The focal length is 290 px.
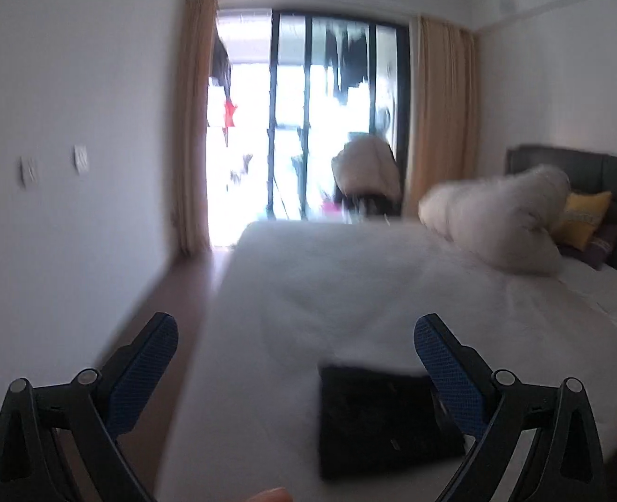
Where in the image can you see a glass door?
[314,119]

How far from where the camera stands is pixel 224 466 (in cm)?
33.0

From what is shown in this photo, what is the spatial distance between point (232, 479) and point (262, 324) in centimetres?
41.9

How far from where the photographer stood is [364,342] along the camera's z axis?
2.108 feet

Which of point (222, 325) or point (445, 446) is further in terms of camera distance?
point (222, 325)

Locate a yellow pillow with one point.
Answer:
[585,217]

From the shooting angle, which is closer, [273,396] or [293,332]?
[273,396]

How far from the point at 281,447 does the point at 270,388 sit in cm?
13.8

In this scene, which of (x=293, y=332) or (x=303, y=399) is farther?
(x=293, y=332)

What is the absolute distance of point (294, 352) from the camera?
605 mm

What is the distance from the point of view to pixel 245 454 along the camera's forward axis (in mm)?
358

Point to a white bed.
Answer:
(351,288)

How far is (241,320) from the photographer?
712 millimetres

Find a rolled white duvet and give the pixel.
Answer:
(496, 222)

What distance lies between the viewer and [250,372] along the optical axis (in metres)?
0.538

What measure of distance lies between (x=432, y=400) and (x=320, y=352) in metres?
0.265

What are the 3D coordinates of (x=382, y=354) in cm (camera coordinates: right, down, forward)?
(16.6, 23.1, 60.2)

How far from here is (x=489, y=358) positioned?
0.550m

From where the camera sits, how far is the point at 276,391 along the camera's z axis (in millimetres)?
495

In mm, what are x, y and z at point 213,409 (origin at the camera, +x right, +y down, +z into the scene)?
(-166, 283, 439)

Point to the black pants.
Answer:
(384,419)

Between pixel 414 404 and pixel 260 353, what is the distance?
33.7 centimetres
